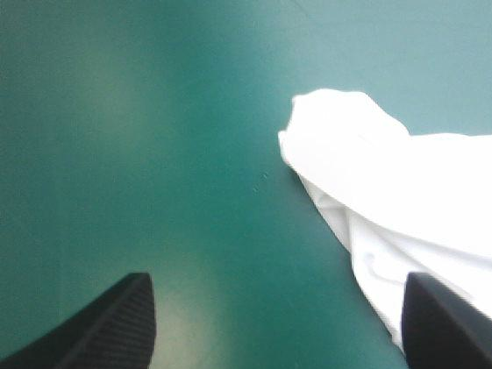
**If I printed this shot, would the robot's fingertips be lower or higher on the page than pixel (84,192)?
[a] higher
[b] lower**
[b] lower

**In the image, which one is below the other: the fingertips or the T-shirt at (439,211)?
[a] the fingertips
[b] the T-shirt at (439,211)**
[a] the fingertips

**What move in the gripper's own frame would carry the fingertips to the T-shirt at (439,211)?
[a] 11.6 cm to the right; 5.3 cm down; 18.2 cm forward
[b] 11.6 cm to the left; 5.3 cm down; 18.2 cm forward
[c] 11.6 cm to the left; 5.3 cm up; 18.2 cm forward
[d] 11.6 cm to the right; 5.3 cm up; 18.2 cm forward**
[a] 11.6 cm to the right; 5.3 cm down; 18.2 cm forward

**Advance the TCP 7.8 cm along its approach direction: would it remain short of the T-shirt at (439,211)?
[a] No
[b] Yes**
[b] Yes

